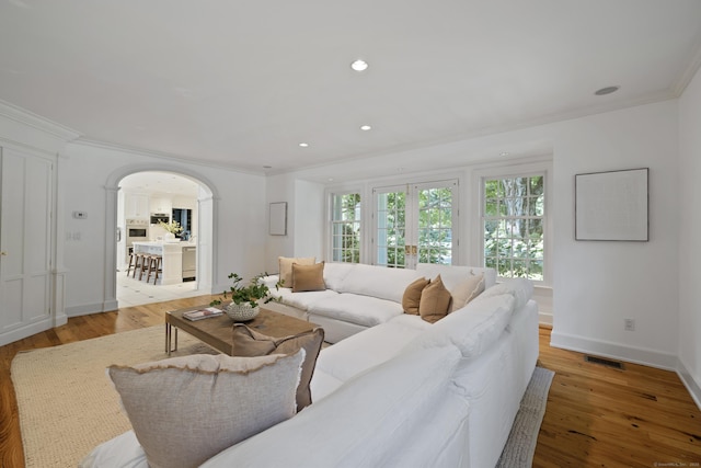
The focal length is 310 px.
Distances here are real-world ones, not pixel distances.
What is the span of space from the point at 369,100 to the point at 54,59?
8.29 ft

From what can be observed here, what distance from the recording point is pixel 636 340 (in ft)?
9.82

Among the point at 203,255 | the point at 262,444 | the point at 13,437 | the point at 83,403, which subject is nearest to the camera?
the point at 262,444

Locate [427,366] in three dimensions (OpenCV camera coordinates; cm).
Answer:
(25, 43, 100)

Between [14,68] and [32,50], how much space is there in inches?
17.8

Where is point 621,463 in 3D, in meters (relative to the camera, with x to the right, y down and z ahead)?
(1.50, 1.27, 1.72)

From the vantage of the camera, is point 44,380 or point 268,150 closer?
point 44,380

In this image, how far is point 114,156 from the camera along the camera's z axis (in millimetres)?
4738

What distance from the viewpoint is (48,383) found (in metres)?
2.50

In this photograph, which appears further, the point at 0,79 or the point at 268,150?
the point at 268,150

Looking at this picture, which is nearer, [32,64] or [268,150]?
[32,64]

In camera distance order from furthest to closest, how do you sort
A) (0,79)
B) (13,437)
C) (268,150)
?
1. (268,150)
2. (0,79)
3. (13,437)

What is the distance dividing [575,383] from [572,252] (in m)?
1.35

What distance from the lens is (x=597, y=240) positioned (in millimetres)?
3152

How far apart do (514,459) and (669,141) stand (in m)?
3.12

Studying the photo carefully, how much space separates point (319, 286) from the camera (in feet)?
13.4

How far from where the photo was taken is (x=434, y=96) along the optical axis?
2.94m

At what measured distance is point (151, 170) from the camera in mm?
5090

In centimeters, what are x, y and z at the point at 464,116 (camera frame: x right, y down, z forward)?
(127, -130, 343)

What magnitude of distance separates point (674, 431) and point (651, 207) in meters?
1.93

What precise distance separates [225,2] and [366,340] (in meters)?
2.32

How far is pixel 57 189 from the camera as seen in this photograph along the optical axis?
155 inches

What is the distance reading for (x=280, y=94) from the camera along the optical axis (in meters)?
2.91
